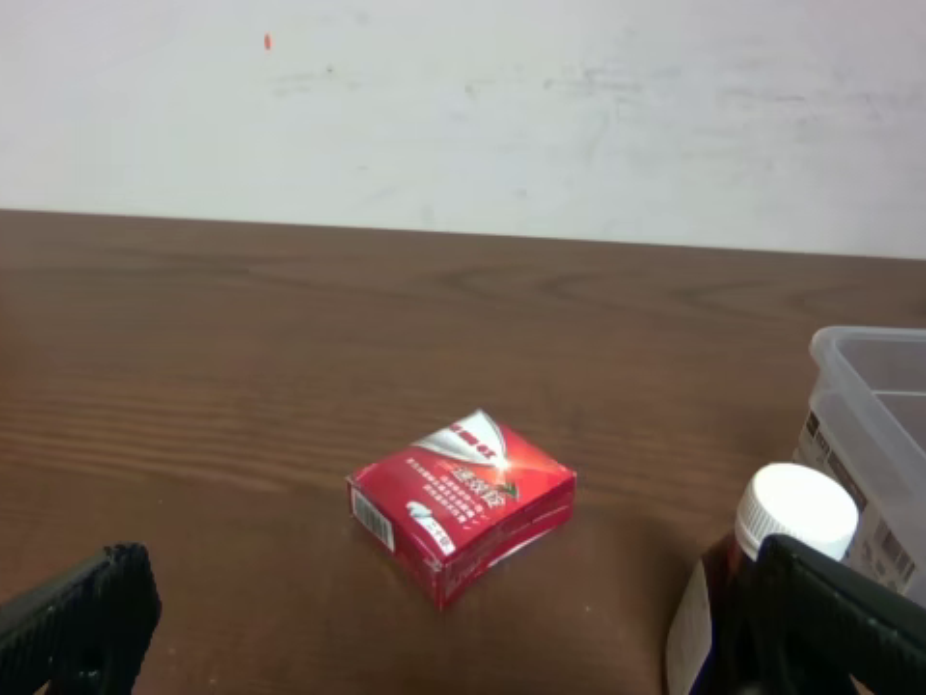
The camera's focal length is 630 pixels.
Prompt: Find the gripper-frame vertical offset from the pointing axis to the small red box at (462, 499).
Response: Down: 11.0 cm.

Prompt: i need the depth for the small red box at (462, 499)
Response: Approx. 27.9 cm.

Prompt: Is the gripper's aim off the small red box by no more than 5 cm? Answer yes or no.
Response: No.

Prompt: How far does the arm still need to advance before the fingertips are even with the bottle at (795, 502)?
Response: Approx. 7.4 cm.

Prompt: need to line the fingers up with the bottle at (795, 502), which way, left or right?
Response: Right.

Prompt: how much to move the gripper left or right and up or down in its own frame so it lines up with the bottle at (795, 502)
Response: Right: 10.6 cm / down: 4.9 cm.

